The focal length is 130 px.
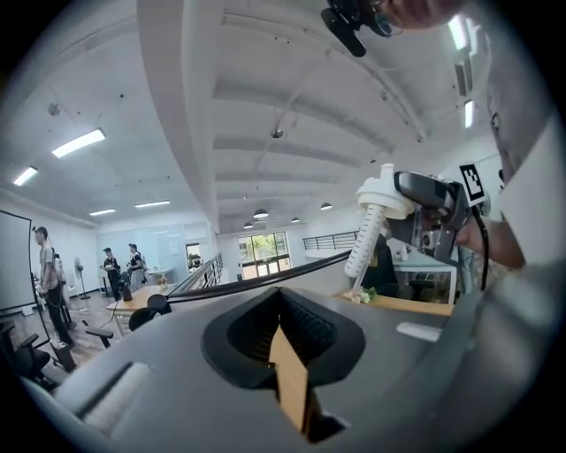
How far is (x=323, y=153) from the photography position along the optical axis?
4.128 m

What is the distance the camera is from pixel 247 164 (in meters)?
4.014

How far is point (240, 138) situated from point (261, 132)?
1.833 feet

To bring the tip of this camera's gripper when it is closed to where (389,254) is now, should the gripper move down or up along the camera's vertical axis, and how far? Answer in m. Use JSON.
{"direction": "down", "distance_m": 0.241}

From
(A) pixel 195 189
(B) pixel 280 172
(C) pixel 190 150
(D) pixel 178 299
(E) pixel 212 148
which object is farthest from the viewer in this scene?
(B) pixel 280 172

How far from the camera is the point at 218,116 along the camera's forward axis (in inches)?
83.46

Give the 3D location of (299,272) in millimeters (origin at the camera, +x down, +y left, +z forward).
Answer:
(337, -135, 881)

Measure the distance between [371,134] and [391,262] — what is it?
13.222 ft

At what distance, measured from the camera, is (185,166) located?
1.201 metres

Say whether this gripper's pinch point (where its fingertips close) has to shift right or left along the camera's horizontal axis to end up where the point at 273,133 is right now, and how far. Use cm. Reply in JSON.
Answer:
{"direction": "left", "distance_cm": 10.4}

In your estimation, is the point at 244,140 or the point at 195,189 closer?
the point at 195,189

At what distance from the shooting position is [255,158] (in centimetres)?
380.4

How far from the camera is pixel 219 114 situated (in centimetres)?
207.7

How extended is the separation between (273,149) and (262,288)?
3707 mm

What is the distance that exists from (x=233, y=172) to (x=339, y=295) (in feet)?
15.122

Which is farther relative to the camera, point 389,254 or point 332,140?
point 332,140

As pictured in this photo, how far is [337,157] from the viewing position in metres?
4.348

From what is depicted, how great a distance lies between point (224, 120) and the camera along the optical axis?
2279 mm

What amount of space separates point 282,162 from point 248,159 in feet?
3.857

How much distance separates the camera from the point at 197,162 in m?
1.219

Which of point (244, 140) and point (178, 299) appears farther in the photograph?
point (244, 140)

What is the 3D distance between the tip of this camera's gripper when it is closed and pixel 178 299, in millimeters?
813

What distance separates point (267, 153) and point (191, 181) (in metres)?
2.758

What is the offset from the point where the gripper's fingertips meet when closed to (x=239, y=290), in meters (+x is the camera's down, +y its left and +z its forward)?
(0.330, 0.241, 0.593)

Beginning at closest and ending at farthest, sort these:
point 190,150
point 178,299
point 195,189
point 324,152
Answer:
point 178,299
point 190,150
point 195,189
point 324,152

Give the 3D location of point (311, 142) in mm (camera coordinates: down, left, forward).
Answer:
(-2411, -948, 3525)

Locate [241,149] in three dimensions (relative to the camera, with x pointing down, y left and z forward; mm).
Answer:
(-1932, 980, 3128)
